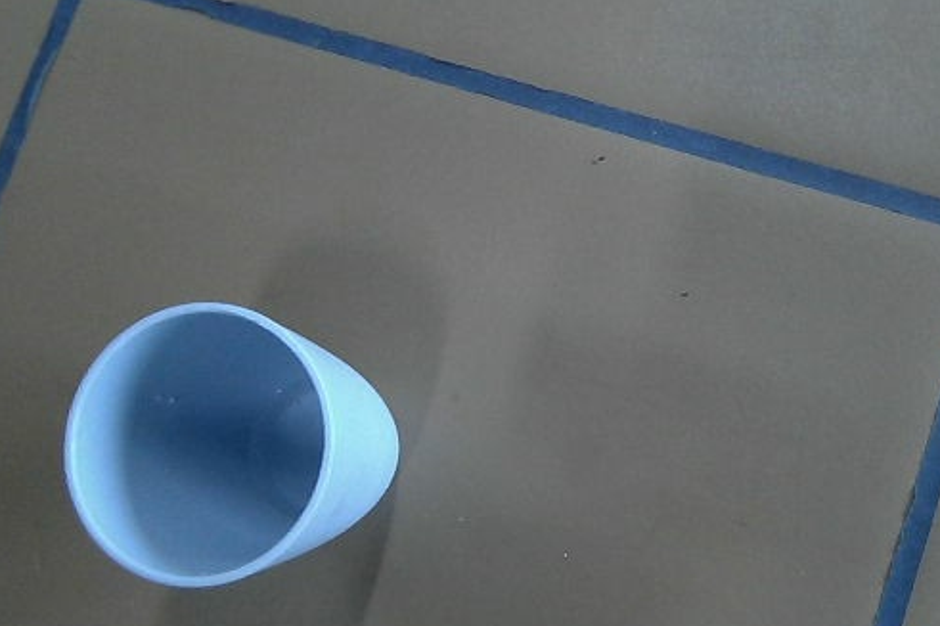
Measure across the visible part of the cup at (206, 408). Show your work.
Physical span ≈ 7.9 cm
Opposite edges: (159, 313), (283, 561)
Span in pixels = √((283 − 159)² + (561 − 313)²) = 277 px
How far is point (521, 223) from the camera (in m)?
0.351
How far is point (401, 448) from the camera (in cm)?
34.6
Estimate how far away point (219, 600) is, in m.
0.345
